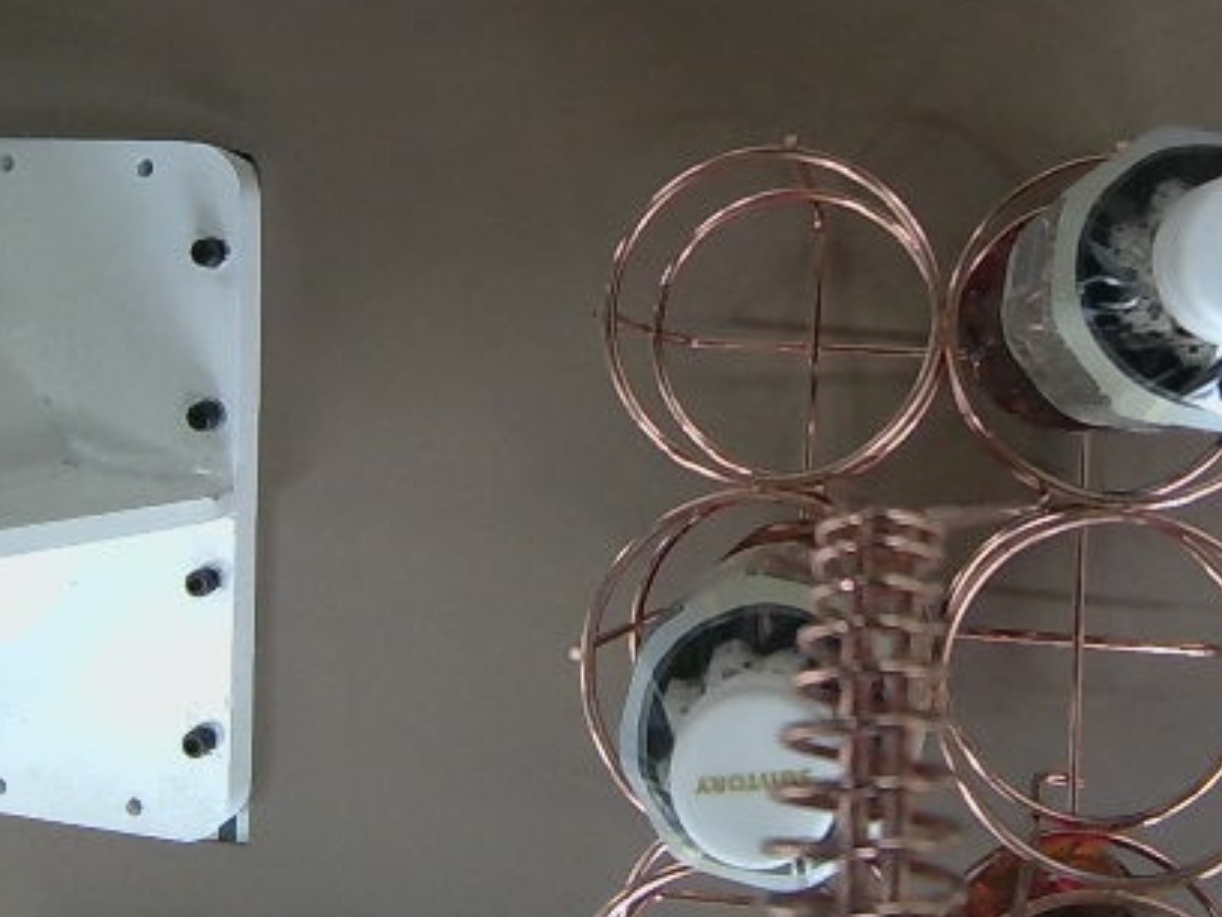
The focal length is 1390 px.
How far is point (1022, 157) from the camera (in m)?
0.45
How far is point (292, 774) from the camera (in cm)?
51.7
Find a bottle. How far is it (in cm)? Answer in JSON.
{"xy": [1178, 292], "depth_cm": 26.8}
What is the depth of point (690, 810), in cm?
27.8
